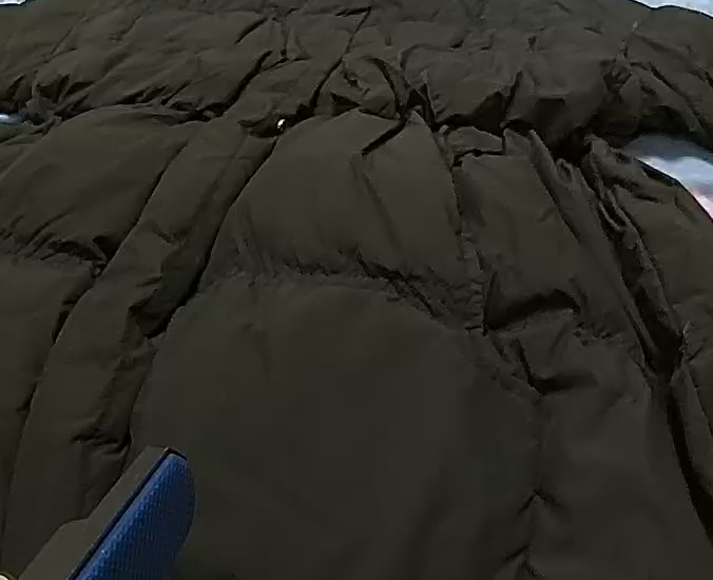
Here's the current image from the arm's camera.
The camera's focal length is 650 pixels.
Q: what is the distance from camera to the point at (118, 247) minus the distance to the point at (690, 506)
A: 4.1 inches.
Q: What distance is the point at (12, 176) from the camera at?
A: 13.3 inches.
Q: Tell me how far into the scene the point at (463, 394) sits, measured from the camera.
A: 9.6 inches.
Q: When you look at this photo, can you tell me which of the two, the point at (223, 475) or the point at (636, 293), is positioned farther away from the camera that took it?
A: The point at (636, 293).
